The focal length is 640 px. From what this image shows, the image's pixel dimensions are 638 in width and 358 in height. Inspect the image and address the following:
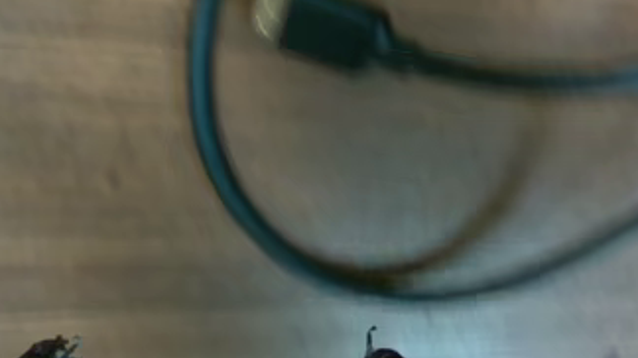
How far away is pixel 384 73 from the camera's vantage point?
0.159 meters

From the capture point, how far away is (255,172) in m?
0.152

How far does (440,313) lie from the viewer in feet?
0.631

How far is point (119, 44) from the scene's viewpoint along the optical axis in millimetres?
129

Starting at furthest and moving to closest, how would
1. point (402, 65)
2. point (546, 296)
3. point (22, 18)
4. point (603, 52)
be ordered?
1. point (546, 296)
2. point (603, 52)
3. point (402, 65)
4. point (22, 18)

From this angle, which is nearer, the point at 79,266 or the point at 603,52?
the point at 79,266

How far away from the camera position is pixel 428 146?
0.562 ft

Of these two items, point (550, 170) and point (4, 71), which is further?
point (550, 170)

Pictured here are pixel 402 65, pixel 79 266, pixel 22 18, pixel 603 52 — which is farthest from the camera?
pixel 603 52

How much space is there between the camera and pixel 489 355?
207mm

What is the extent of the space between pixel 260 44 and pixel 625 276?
14.9 centimetres

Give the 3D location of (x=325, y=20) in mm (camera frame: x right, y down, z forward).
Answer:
(1, -36, 144)

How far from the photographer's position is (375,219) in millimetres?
171

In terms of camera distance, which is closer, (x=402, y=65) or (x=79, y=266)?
(x=79, y=266)

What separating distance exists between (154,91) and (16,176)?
1.35 inches

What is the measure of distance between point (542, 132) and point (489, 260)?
0.129 feet

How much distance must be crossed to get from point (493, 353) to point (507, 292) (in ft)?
0.068

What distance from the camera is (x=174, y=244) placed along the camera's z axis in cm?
14.9

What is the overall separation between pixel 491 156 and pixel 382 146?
3.5 cm

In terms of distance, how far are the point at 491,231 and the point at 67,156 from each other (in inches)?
4.70

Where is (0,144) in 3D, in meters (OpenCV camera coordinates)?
(-0.066, -0.007, 0.124)

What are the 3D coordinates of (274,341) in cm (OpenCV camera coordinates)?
(-1.2, 4.3, 17.0)

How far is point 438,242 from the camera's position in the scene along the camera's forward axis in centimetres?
18.3
